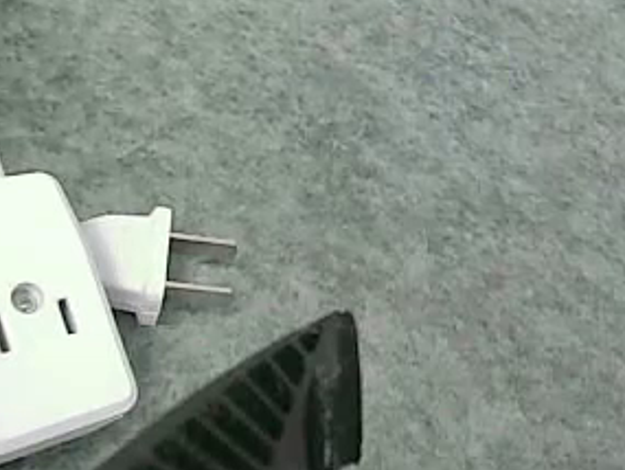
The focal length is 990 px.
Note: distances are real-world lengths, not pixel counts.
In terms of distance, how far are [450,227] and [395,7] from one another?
0.09 m

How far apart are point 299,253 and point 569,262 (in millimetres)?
84

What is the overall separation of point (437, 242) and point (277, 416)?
0.17 m

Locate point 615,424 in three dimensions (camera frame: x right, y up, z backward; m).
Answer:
(0.078, -0.050, -0.254)

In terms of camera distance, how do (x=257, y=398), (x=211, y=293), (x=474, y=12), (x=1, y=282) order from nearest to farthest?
1. (x=257, y=398)
2. (x=1, y=282)
3. (x=211, y=293)
4. (x=474, y=12)

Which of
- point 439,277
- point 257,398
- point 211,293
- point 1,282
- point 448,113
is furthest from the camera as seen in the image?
point 448,113

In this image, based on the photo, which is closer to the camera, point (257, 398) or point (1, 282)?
point (257, 398)

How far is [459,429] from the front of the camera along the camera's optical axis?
23.5cm

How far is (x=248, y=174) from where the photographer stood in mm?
266

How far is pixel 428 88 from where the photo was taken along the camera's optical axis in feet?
1.02

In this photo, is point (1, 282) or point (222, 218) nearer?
point (1, 282)

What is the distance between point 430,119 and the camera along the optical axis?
303 millimetres

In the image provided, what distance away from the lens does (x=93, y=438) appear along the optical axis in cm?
20.8

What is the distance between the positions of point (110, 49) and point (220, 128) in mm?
38

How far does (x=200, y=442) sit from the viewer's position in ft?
0.33

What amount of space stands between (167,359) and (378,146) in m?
0.10

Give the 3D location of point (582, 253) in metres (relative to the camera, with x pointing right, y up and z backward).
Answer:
(0.080, -0.006, -0.290)

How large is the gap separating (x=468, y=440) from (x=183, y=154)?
0.10 meters

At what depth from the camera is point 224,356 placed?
230mm

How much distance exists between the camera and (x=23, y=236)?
21.4 cm

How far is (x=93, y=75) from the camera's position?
270 mm

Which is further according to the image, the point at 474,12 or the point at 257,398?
the point at 474,12

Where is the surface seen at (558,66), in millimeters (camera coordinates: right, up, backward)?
(87, 60, -342)
